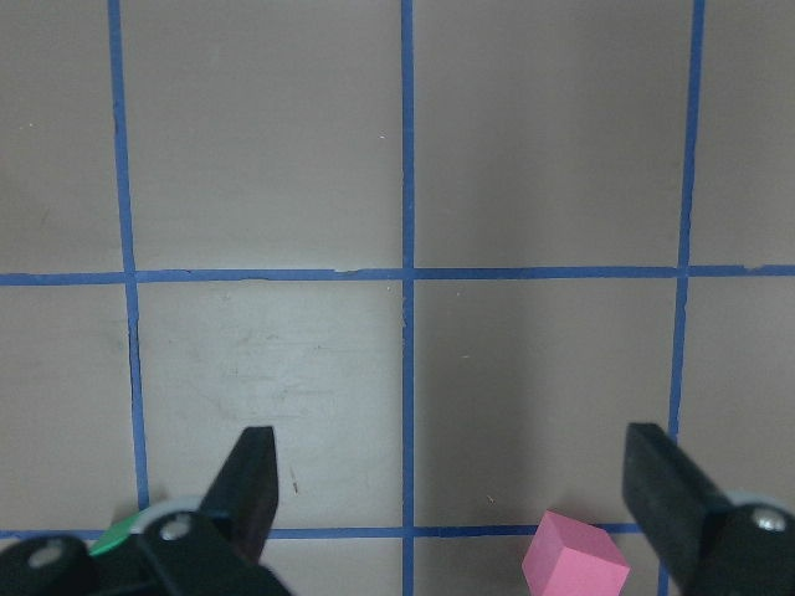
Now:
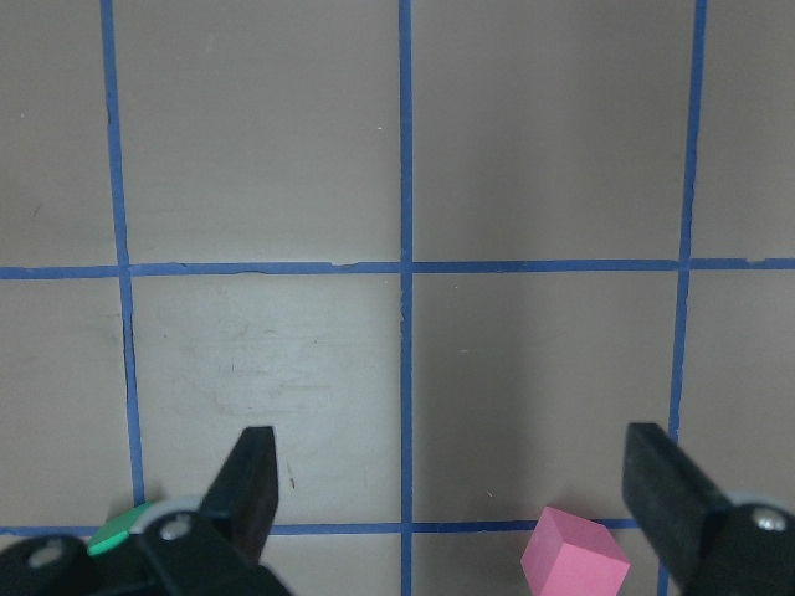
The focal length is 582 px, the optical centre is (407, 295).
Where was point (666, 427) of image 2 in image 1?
[666, 429]
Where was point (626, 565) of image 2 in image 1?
[627, 570]
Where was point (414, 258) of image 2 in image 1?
[415, 265]
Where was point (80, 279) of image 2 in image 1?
[86, 286]
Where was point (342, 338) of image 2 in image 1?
[344, 344]
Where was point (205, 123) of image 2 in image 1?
[210, 132]
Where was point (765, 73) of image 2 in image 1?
[762, 83]
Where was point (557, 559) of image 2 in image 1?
[557, 563]
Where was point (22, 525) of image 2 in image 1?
[28, 529]
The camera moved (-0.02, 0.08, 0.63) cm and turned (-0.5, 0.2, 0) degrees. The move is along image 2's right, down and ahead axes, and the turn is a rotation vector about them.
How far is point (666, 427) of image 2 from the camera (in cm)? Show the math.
In image 1: (666, 429)
Lens distortion: small
Without the rotation = (666, 429) rotated by (0.5, -0.2, 0) degrees = (663, 423)
Shift in y = 423 - 427 = -4 px, too small to triangulate
Depth ~ 51.9 cm
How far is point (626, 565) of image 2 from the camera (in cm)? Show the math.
In image 1: (627, 570)
Lens distortion: small
Without the rotation = (627, 570) rotated by (0.5, -0.2, 0) degrees = (624, 563)
Shift in x = 624 - 626 = -2 px, too small to triangulate
Depth ~ 47.0 cm
